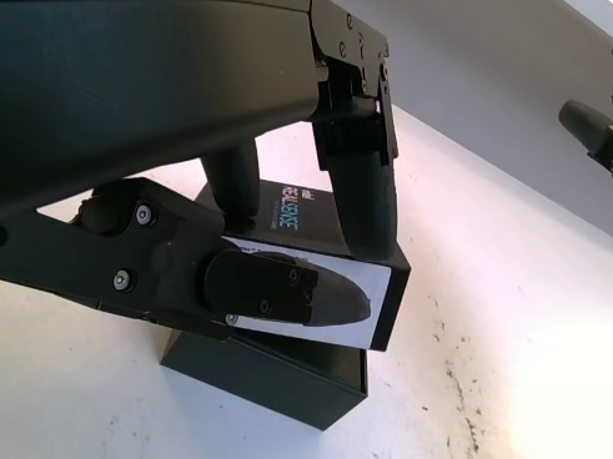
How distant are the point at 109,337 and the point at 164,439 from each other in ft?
0.167

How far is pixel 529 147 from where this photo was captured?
0.761 metres

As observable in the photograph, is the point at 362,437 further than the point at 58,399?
Yes

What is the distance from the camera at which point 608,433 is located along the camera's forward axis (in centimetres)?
41.7

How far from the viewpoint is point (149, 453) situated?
190 millimetres

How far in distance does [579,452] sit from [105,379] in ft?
1.138

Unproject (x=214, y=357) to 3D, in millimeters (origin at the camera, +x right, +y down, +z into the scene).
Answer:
(-41, 57, 216)

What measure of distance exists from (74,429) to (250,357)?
0.075m

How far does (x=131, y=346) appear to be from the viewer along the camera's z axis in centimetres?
21.8

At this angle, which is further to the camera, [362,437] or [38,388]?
[362,437]

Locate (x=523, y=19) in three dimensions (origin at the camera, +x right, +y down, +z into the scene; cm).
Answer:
(27.8, -27.0, 63.8)

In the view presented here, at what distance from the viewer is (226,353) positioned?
215 mm

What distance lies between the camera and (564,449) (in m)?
0.363

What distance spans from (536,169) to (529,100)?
12.5 centimetres

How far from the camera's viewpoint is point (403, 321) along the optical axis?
366mm

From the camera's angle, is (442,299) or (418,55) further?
(418,55)

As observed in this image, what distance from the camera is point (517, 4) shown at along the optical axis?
625 millimetres

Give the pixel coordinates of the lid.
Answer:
[297, 215]
